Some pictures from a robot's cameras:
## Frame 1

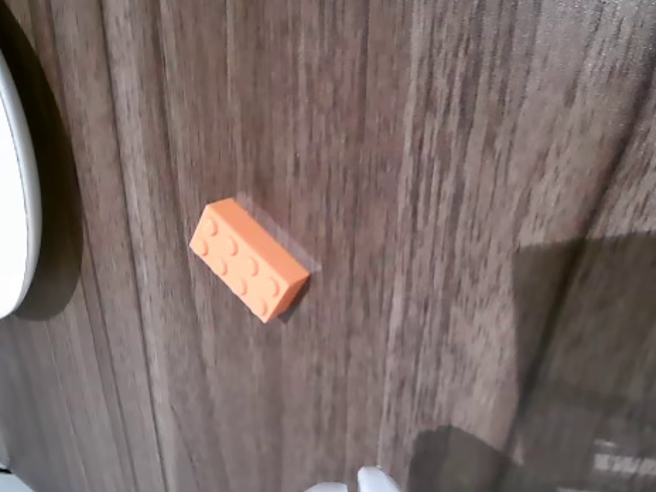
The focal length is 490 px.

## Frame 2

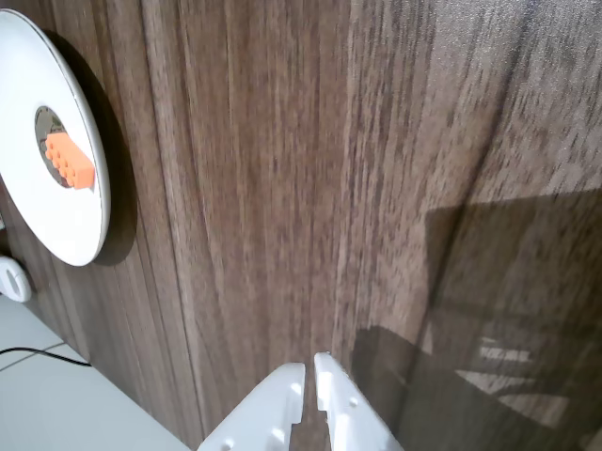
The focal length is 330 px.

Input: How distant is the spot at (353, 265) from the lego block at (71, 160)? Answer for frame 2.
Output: 0.188 meters
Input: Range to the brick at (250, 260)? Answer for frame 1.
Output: 0.137 meters
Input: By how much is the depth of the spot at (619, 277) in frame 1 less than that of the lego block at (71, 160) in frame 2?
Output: 0.108 meters
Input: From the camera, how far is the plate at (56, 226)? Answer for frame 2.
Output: 0.267 meters
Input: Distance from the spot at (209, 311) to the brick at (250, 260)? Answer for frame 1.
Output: 0.043 meters
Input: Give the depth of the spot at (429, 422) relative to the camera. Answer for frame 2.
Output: 0.131 meters
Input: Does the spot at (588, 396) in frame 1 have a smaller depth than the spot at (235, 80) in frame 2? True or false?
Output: true
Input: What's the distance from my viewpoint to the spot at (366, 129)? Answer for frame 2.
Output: 0.108 meters
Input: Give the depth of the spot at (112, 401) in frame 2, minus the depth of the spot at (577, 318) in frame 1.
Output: 0.280 meters
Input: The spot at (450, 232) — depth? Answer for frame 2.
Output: 0.103 meters
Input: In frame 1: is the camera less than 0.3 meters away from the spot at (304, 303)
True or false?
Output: true
